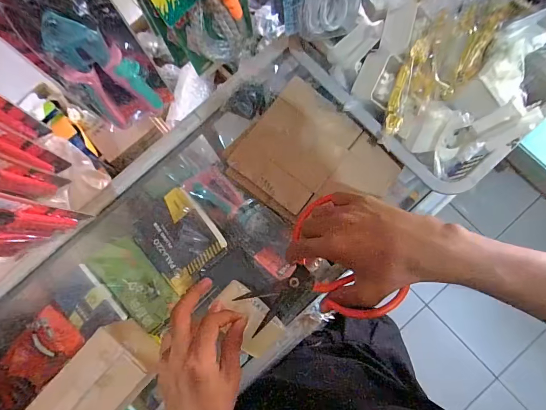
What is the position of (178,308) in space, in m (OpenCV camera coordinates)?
(-0.095, 0.106, 0.333)

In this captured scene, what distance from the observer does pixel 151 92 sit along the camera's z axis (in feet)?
1.37

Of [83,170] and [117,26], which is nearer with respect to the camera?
[117,26]

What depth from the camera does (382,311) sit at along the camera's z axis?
1.108 ft

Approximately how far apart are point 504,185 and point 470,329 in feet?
2.27

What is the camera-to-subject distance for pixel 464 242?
0.30 m

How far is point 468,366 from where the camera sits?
1439 millimetres

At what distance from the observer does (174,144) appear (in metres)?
0.54

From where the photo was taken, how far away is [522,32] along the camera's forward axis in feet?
1.32

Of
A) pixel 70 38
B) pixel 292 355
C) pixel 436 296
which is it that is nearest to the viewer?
pixel 70 38

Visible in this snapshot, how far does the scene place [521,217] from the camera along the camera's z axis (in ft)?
4.98

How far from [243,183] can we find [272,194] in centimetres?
4.7

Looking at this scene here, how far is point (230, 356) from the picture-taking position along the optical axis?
13.05 inches

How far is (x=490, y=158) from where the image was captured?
0.43 m

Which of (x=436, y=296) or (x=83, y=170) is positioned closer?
(x=83, y=170)

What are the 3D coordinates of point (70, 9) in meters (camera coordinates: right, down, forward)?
(-0.164, -0.157, 0.290)

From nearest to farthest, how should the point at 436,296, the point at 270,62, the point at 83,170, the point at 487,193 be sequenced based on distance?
1. the point at 270,62
2. the point at 83,170
3. the point at 436,296
4. the point at 487,193

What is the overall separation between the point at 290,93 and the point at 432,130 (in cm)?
19.9

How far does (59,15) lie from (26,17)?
2.3 cm

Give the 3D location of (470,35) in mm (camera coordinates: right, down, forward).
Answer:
(251, -211, 435)

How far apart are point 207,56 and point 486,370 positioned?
164.2 centimetres

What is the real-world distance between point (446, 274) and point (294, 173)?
24.9 cm

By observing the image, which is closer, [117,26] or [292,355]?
[117,26]
